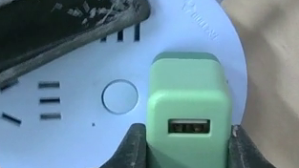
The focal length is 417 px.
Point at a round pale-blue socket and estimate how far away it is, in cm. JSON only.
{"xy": [57, 132], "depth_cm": 15.7}
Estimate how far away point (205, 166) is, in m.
0.12
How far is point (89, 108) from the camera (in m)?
0.16
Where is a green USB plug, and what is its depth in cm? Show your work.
Position in the image: (188, 126)
Opposite edges: (146, 129), (230, 129)
Size in pixels = 230 - 146 = 84 px
True size: about 2.5 cm
Depth = focal length * true size / size in pixels = 417 * 2.5 / 84 = 12.4 cm
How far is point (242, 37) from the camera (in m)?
0.21
